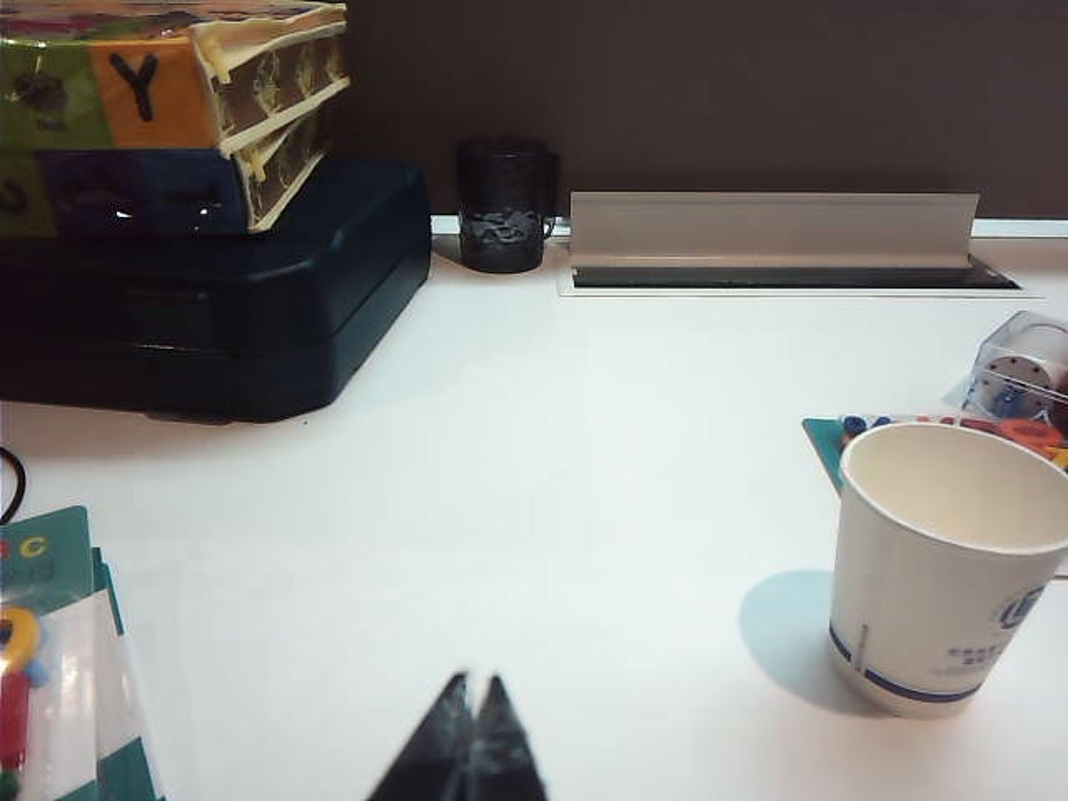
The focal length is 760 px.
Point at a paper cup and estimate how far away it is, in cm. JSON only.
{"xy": [943, 569], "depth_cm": 22.9}
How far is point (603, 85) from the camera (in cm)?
65.6
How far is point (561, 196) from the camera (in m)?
0.707
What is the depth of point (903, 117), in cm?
67.8
